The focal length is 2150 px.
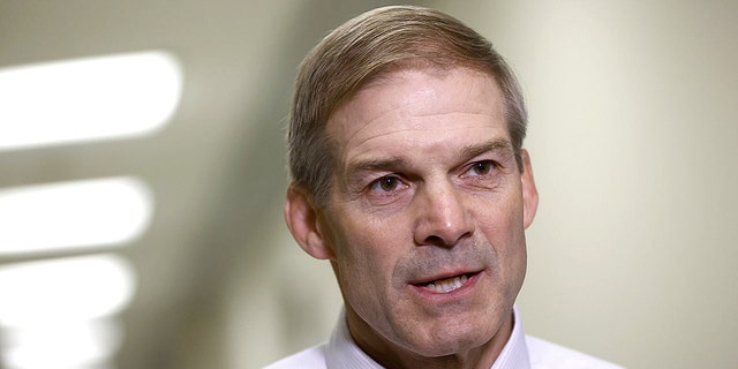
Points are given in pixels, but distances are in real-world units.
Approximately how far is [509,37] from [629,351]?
0.91m

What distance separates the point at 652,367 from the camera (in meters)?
5.67

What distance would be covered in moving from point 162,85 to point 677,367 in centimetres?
168

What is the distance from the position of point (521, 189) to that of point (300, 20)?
2602 mm

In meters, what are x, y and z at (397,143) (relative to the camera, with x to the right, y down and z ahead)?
(0.05, -0.07, 3.46)

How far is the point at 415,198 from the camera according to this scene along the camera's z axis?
11.4ft

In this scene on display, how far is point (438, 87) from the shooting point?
354 cm

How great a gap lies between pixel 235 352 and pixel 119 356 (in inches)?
13.5

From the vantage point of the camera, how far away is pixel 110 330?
244 inches

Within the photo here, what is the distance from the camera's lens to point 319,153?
12.3 ft

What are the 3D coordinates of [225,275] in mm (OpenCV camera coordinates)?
(-416, 263, 6238)

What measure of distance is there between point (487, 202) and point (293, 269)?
274 centimetres

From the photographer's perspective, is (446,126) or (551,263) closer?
(446,126)

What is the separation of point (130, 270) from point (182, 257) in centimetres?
15

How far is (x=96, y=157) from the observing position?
612 centimetres

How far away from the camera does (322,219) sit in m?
3.85

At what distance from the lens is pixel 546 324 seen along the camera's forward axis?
582cm

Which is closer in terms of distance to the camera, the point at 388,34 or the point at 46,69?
the point at 388,34

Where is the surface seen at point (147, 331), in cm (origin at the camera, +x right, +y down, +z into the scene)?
(-64, 43, 622)

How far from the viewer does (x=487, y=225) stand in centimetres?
348

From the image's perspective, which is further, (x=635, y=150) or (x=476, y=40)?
(x=635, y=150)
